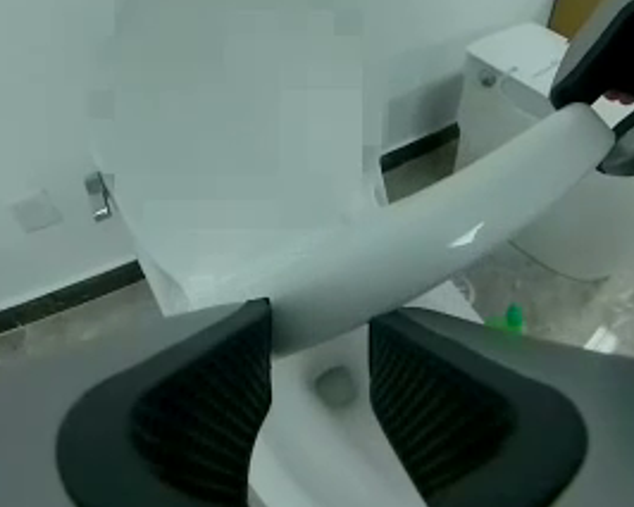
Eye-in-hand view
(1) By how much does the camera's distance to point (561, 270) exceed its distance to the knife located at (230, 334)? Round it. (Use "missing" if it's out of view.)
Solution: missing
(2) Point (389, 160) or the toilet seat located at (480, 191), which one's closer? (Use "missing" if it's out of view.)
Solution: The toilet seat located at (480, 191)
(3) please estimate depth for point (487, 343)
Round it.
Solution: 8 cm
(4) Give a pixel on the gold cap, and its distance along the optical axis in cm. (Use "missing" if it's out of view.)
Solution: missing
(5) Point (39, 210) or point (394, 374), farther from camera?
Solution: Point (39, 210)
